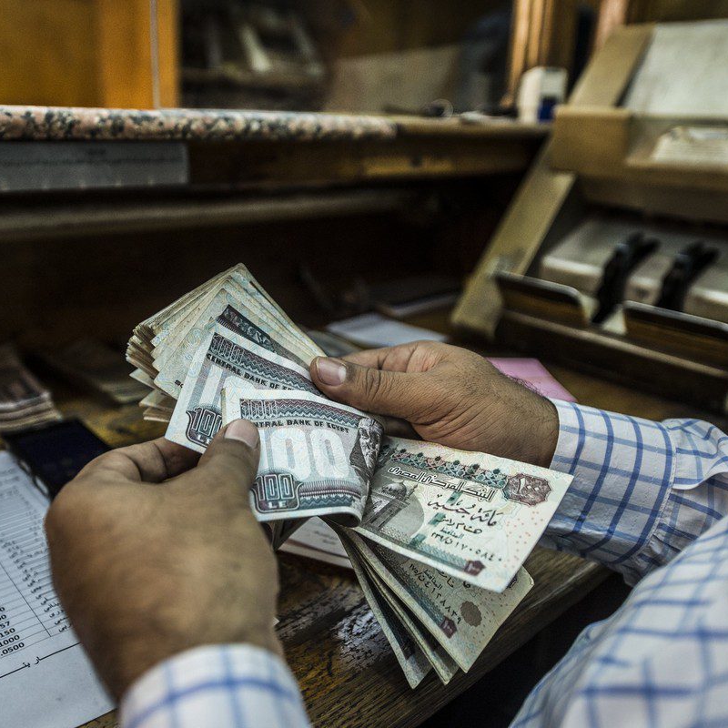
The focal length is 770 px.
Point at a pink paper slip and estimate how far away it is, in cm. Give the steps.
Location: (533, 377)
Edges: (490, 357), (574, 399)
Size in the image = √((574 - 490)² + (399 - 357)²) = 94 px
True size ≈ 5.2 cm
Distance = focal length · true size / size in the image = 770 · 5.2 / 94 = 42.6 cm
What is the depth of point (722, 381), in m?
0.428
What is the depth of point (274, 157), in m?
0.449
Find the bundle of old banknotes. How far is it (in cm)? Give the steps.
Location: (350, 475)
Edges: (160, 311), (511, 609)
Size in the image = √((511 - 160)² + (609 - 311)²) = 460 px
True size ≈ 15.4 cm
Distance = focal length · true size / size in the image = 770 · 15.4 / 460 = 25.8 cm
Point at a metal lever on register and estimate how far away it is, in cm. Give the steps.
Location: (621, 272)
Edges: (591, 322), (642, 233)
Size in the image = √((642 - 591)² + (322 - 233)²) = 103 px
True size ≈ 6.5 cm
Distance = focal length · true size / size in the image = 770 · 6.5 / 103 = 48.6 cm
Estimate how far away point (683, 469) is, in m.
0.291
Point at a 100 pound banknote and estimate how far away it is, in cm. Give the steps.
Location: (459, 510)
Edges: (371, 494), (546, 523)
Size in the image = √((546 - 371)² + (523 - 494)²) = 177 px
True size ≈ 5.9 cm
Distance = focal length · true size / size in the image = 770 · 5.9 / 177 = 25.7 cm
